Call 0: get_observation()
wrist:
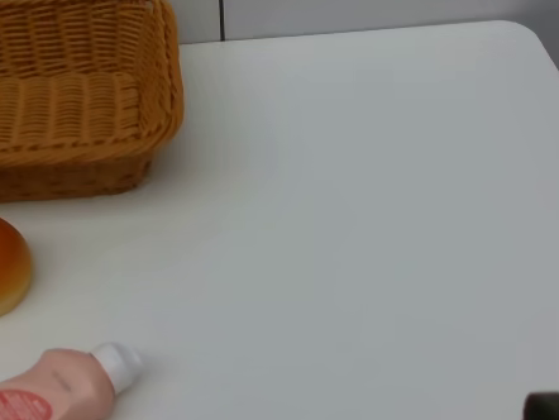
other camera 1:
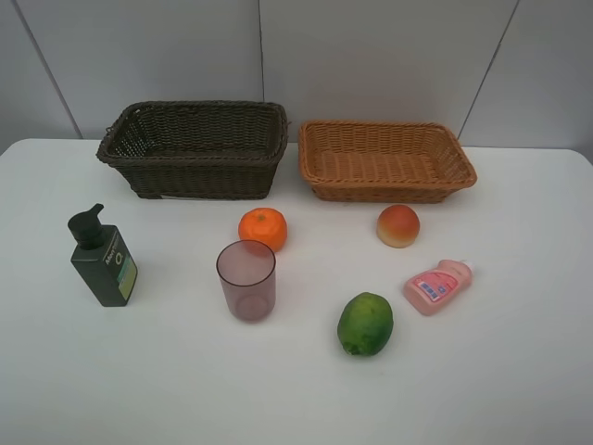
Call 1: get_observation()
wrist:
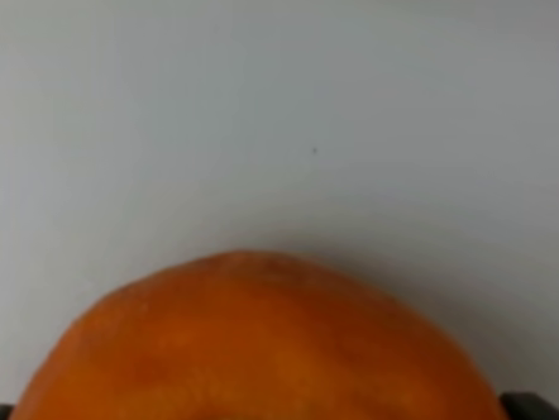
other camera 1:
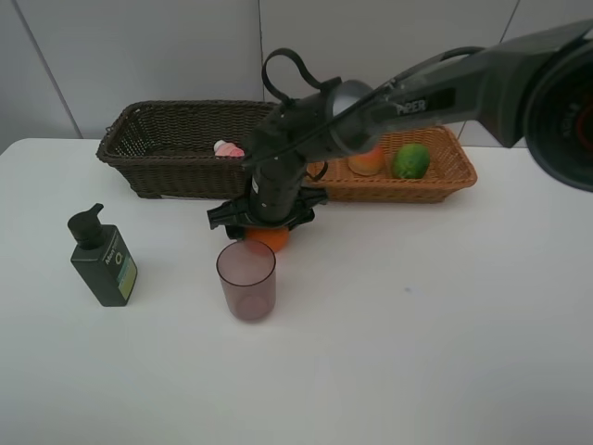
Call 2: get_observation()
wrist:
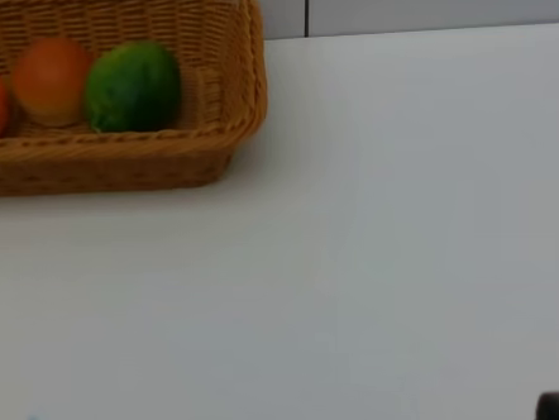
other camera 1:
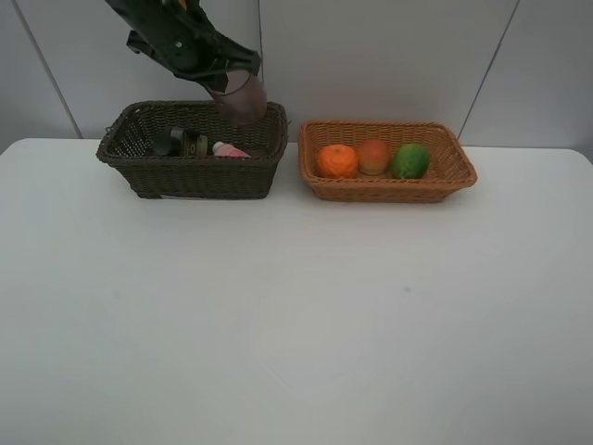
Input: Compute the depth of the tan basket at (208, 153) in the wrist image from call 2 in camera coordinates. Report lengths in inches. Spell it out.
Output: twenty inches
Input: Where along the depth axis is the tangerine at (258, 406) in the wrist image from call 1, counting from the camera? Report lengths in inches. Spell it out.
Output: three inches
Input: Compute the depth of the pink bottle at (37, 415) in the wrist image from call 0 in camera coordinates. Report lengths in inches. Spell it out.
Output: fifteen inches
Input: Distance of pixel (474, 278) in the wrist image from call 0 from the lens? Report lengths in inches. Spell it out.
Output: nineteen inches
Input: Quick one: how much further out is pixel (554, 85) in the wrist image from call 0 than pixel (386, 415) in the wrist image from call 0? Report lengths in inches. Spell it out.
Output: eight inches
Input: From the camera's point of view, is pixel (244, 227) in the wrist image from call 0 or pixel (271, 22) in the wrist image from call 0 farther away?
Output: pixel (271, 22) in the wrist image from call 0
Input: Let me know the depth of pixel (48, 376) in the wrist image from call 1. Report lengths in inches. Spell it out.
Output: four inches
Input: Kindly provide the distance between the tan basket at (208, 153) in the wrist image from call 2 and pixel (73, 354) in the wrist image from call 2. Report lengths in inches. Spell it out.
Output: six inches
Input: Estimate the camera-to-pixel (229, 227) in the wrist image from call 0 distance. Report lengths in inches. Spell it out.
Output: twenty inches
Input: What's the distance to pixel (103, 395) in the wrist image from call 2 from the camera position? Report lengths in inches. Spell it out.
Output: seventeen inches
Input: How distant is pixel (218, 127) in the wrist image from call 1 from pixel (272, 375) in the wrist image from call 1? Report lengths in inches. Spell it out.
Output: three inches
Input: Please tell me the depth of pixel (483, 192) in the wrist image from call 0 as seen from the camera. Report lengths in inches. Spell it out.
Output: twenty-one inches
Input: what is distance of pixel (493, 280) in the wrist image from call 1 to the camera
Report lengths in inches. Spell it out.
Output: six inches
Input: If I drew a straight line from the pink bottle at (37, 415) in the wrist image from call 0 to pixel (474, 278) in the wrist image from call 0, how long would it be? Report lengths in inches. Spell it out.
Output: eleven inches
